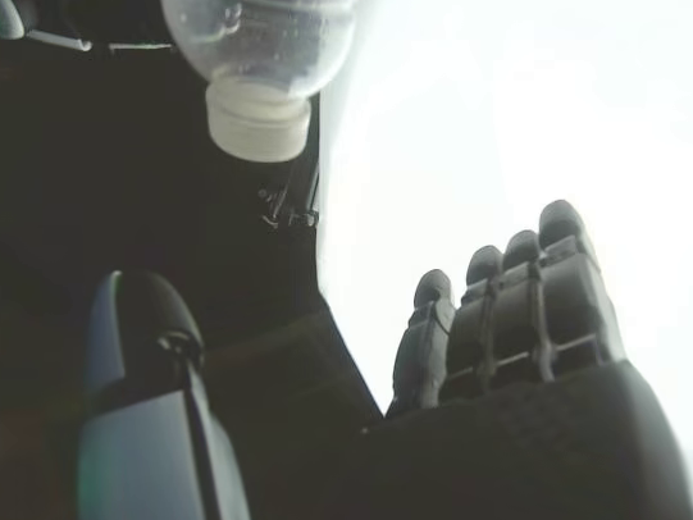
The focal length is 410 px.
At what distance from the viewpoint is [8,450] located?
2080 mm

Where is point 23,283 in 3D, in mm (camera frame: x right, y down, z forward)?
(-486, 36, 649)

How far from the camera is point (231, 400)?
2.219 m

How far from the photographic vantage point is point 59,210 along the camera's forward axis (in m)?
0.589

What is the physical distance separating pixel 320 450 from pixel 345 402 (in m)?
0.274

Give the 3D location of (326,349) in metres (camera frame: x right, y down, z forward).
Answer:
(-0.115, 0.522, 2.387)

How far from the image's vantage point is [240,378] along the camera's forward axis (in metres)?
2.282

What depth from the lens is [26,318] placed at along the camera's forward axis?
2.267ft

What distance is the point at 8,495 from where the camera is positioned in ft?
6.388

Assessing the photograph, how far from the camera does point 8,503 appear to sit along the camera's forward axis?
6.296ft

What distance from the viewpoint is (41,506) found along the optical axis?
1960 mm

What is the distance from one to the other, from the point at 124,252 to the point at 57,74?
0.279 meters

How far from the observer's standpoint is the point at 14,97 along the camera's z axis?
0.478m

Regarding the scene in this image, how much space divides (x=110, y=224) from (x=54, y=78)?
0.709 feet

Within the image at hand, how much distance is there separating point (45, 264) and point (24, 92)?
0.266m

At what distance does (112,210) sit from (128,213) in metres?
0.021

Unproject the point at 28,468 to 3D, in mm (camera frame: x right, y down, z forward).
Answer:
(-1554, 1020, 2058)
